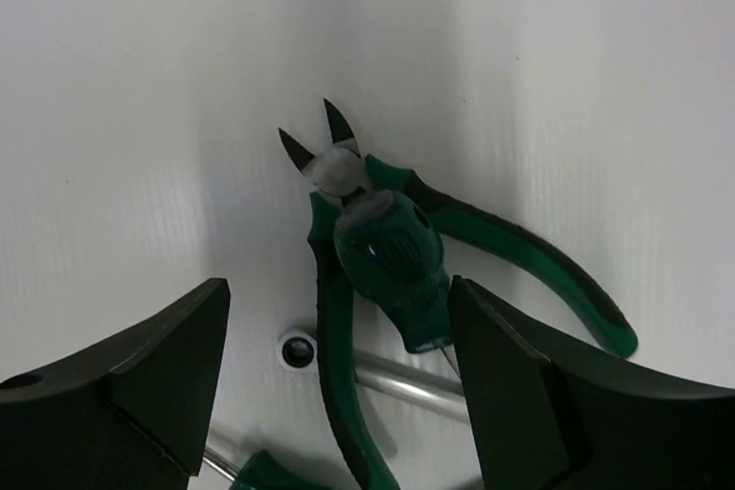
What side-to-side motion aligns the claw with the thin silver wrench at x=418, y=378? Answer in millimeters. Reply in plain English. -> Lining my fingers up with the thin silver wrench at x=418, y=378 takes a sideways move of 32 millimeters to the right.
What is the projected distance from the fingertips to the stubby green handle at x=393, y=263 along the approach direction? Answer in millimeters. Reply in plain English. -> The gripper's remaining advance to be level with the stubby green handle at x=393, y=263 is 9 millimeters.
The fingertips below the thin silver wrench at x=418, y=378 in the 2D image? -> No.
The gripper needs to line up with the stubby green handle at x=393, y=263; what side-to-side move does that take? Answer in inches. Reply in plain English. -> The left/right displacement of the stubby green handle at x=393, y=263 relative to the tool tip is 0.7 inches to the right.
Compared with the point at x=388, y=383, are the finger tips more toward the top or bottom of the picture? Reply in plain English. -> The finger tips are closer to the top edge than the point at x=388, y=383.
